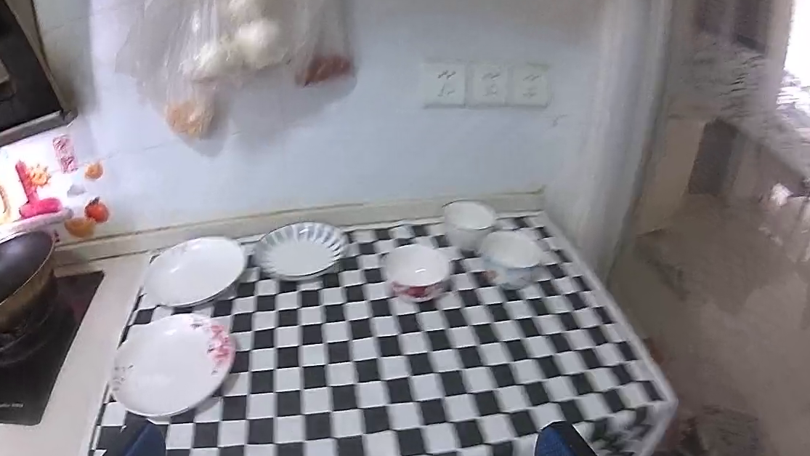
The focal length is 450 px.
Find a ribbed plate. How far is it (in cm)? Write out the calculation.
Location: (301, 249)
Endpoints: (256, 261), (346, 241)
Size in the image = sqrt((346 - 256)^2 + (261 - 241)^2) = 92 px
Actual size ≈ 18.1 cm
Distance = focal length * actual size / size in the image = 450 * 18.1 / 92 = 88.5 cm
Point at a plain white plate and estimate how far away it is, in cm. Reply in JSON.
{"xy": [196, 271], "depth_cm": 85.6}
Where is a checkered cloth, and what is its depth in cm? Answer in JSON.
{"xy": [410, 377], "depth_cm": 63.0}
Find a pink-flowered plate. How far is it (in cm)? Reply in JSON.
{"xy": [174, 364], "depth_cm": 65.8}
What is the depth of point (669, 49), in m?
0.524
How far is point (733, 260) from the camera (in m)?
0.491
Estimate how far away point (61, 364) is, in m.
0.677
